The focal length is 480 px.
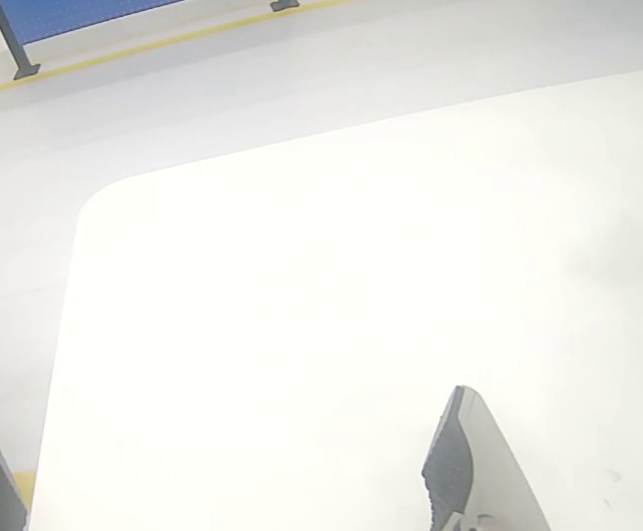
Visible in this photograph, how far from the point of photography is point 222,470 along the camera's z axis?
241mm

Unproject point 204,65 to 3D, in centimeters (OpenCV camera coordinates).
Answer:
(-56.3, -94.6, 243.5)

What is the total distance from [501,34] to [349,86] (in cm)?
69.2

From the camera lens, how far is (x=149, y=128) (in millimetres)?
2066

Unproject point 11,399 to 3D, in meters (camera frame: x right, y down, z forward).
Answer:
(-0.818, 0.337, 1.110)

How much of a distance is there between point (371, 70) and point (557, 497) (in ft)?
7.101

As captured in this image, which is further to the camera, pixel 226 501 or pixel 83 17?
pixel 83 17

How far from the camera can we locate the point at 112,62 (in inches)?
102.40

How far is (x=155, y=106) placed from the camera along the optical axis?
2200 mm

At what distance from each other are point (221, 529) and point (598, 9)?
2808 millimetres

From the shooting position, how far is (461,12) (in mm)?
2529

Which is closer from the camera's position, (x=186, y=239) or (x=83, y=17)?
(x=186, y=239)

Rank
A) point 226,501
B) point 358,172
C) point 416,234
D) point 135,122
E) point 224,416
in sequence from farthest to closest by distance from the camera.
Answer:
point 135,122, point 358,172, point 416,234, point 224,416, point 226,501

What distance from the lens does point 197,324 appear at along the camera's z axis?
32.0cm

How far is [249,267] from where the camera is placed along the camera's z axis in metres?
0.361

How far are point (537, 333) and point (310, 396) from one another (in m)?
0.138

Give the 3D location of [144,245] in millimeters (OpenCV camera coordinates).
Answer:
(-142, -19, 384)

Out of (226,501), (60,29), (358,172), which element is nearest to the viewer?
(226,501)

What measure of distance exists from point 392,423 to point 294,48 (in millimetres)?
2436

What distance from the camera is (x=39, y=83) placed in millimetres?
2549

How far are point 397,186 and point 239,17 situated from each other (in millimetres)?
2719

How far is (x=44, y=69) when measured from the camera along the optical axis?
2.658 metres
